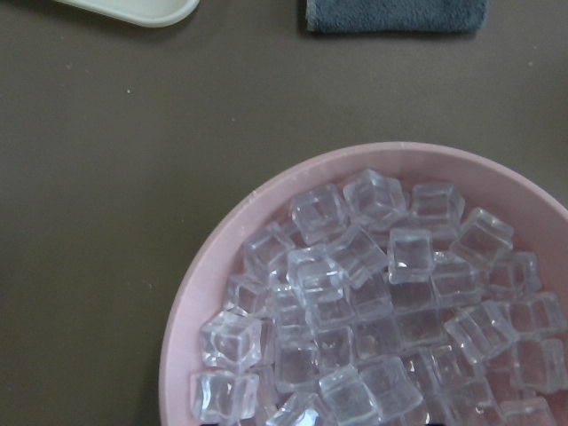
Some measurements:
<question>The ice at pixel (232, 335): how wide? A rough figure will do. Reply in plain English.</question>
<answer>For the ice at pixel (232, 335), the width is 3 cm.</answer>
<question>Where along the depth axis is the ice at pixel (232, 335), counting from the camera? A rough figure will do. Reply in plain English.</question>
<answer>The distance from the camera to the ice at pixel (232, 335) is 19 cm.</answer>
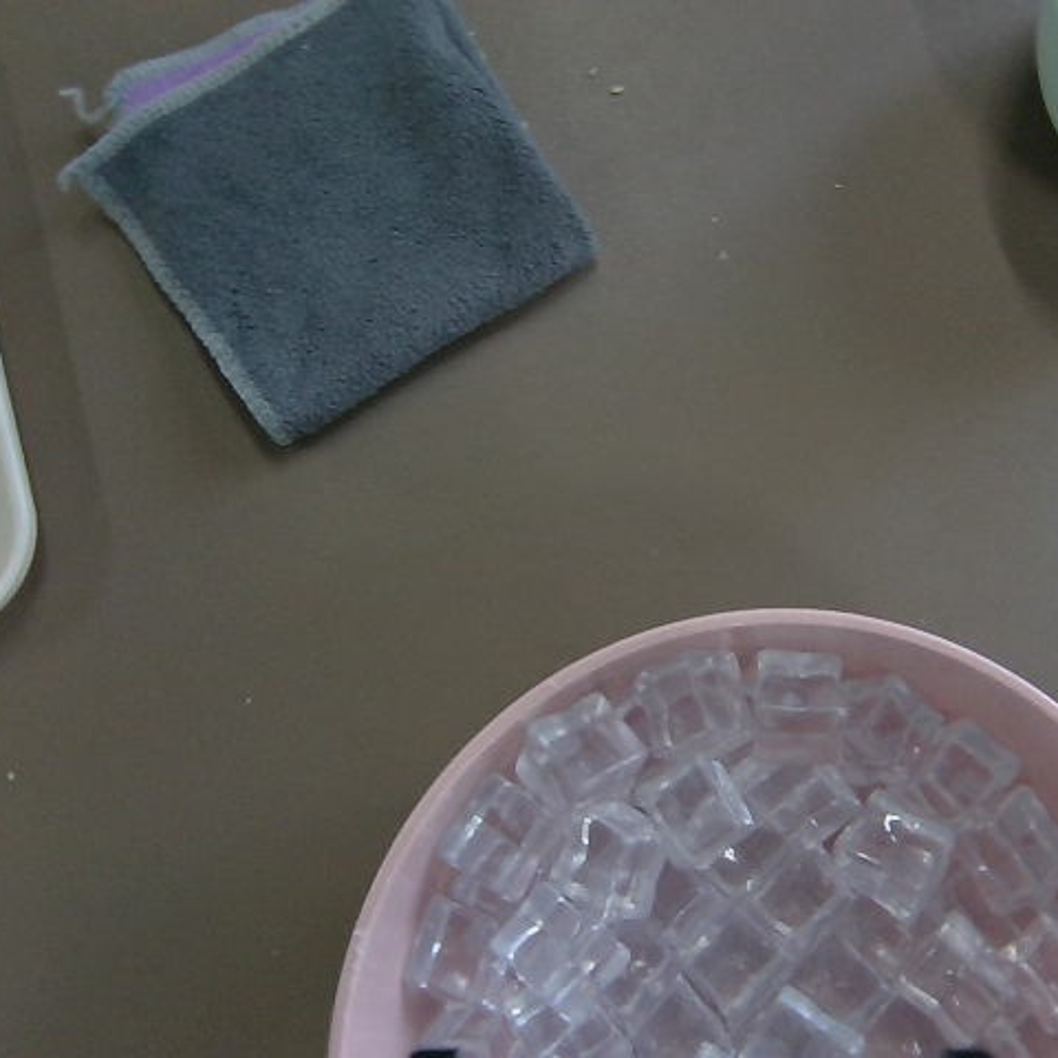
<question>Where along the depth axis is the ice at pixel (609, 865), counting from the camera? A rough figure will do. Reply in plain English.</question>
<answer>The distance from the camera to the ice at pixel (609, 865) is 26 cm.</answer>
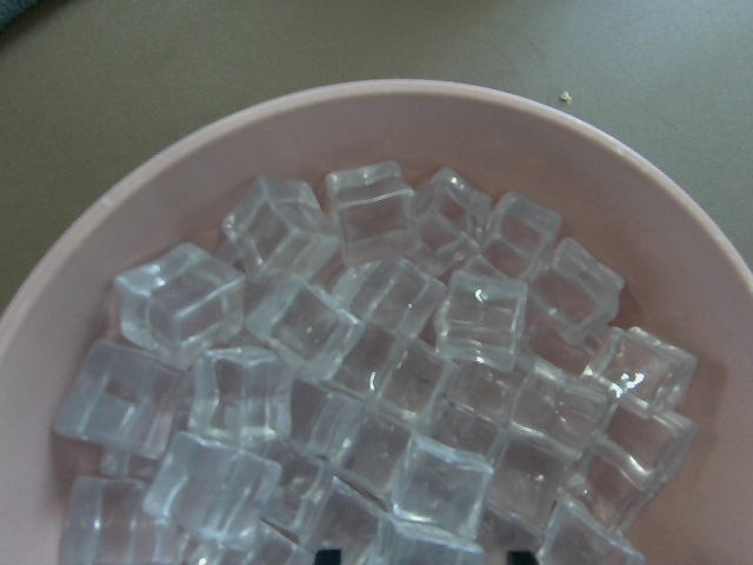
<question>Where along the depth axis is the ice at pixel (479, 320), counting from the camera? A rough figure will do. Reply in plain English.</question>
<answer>The distance from the camera to the ice at pixel (479, 320) is 16 cm.</answer>
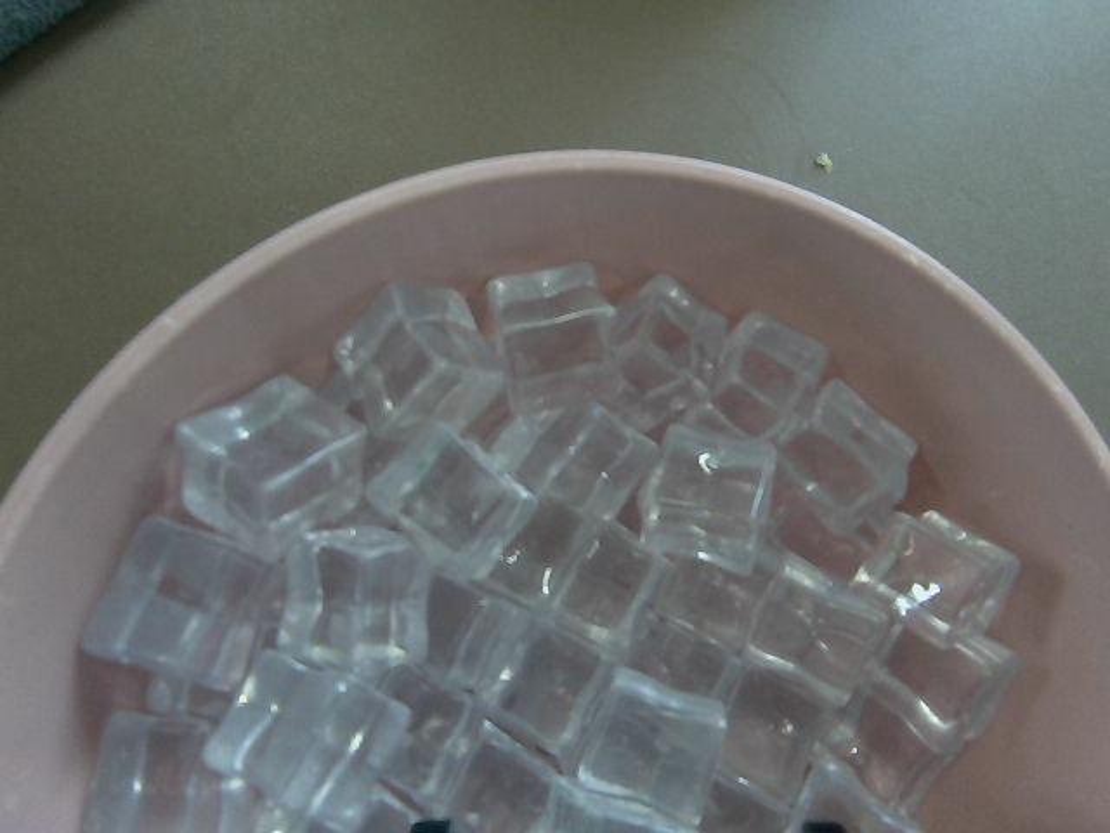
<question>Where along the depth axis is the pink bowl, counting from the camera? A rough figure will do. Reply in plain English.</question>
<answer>The distance from the camera to the pink bowl is 16 cm.</answer>
